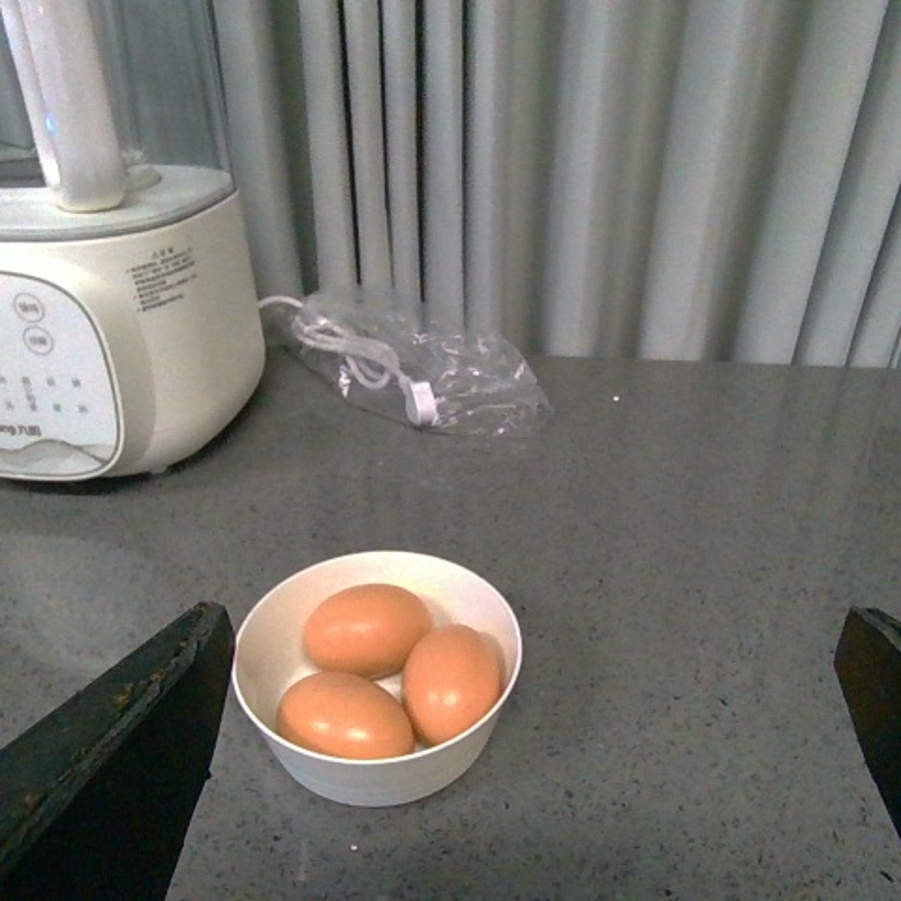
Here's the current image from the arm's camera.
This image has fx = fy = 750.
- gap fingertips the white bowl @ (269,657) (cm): 25.4
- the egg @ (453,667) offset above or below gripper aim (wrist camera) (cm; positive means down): 15.7
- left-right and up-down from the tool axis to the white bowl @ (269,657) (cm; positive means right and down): (-9.3, 17.0)
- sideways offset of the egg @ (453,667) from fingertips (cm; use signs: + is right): -1.2
